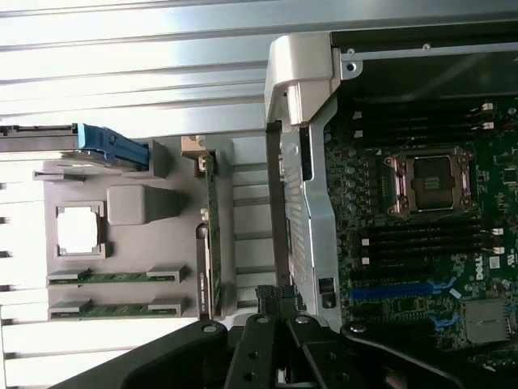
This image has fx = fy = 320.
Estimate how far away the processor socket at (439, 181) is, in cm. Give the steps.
Real size: about 8.5 cm
Endpoints: (394, 185), (468, 180)
Size in the image = sqrt((468 - 394)^2 + (185 - 180)^2) = 74 px
Depth = focal length * real size / size in the image = 320 * 8.5 / 74 = 36.8 cm
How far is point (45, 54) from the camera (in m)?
0.37
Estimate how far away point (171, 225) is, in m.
0.36
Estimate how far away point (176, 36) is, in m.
0.37
